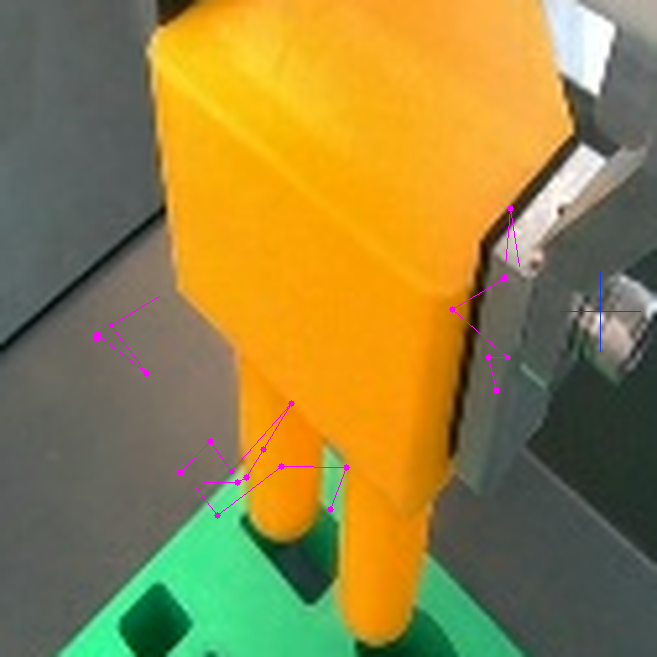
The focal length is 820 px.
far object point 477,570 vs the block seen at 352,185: Point 477,570.
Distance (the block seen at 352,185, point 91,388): 41.6 cm.
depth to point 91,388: 50.6 cm.
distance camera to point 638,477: 42.2 cm.
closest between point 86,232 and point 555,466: Point 555,466.
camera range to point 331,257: 12.4 cm.
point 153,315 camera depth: 53.7 cm.
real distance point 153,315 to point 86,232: 7.2 cm.
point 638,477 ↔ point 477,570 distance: 9.1 cm.
